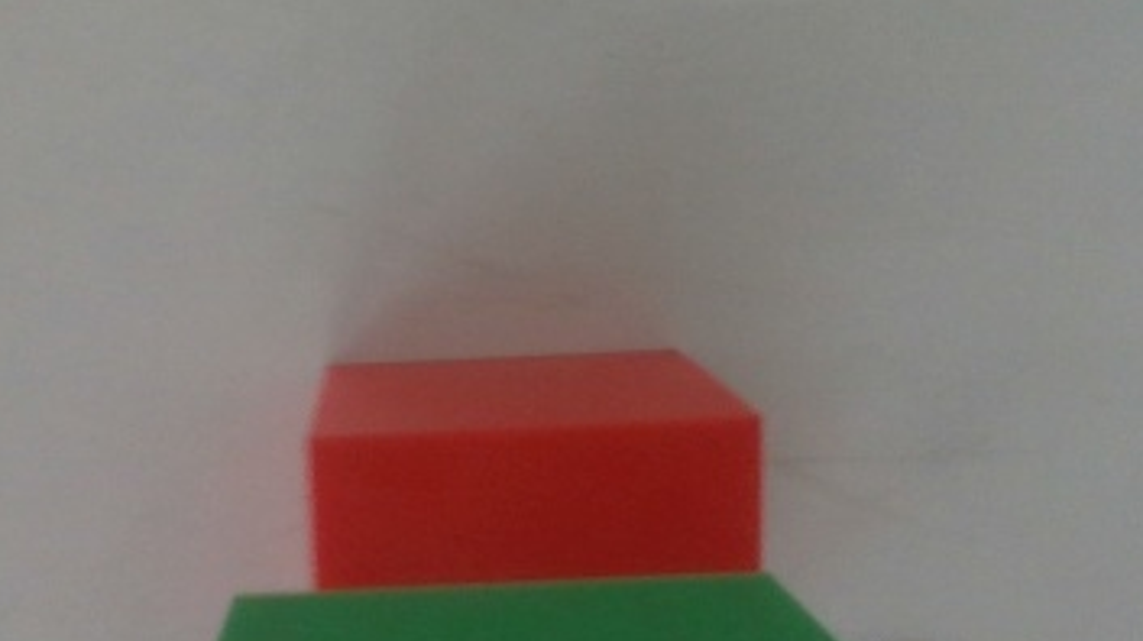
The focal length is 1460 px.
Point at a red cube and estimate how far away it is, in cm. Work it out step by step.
Pixel: (558, 464)
Opposite edges: (311, 476), (758, 459)
Apparent size = √((758 - 311)² + (476 - 459)²) = 447 px
True size ≈ 5.5 cm
Distance = focal length · true size / apparent size = 1460 · 5.5 / 447 = 18.0 cm
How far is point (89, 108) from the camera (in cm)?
19.5
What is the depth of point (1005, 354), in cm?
21.5
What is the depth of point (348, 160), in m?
0.200
